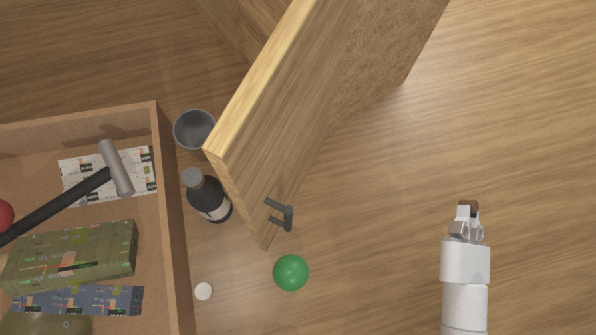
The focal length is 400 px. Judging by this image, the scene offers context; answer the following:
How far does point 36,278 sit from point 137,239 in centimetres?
15.8

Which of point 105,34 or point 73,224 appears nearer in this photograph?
point 73,224

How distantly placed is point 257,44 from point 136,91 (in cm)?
28.2

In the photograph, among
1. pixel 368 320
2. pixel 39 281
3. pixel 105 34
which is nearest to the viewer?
pixel 39 281

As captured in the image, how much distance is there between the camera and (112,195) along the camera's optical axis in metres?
0.758

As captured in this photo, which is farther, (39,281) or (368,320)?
(368,320)

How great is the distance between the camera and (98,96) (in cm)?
86.1

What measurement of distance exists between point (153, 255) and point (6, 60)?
556 mm

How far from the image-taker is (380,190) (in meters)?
0.817

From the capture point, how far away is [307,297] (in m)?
0.752

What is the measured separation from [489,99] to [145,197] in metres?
0.758

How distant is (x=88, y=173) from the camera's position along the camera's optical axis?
29.57 inches

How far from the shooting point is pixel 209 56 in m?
0.898

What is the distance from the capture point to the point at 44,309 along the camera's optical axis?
2.099 feet

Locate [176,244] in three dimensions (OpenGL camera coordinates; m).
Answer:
(-0.210, -0.134, -0.697)

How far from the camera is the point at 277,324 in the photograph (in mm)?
737

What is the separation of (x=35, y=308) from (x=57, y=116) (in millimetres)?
325

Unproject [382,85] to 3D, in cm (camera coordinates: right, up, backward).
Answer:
(16.7, 16.2, -79.2)

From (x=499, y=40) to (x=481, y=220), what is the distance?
43.2 centimetres

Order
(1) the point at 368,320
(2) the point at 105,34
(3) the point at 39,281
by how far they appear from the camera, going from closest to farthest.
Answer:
(3) the point at 39,281
(1) the point at 368,320
(2) the point at 105,34

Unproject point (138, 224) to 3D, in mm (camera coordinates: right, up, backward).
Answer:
(-310, -110, -780)

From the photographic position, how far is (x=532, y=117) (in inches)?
34.47
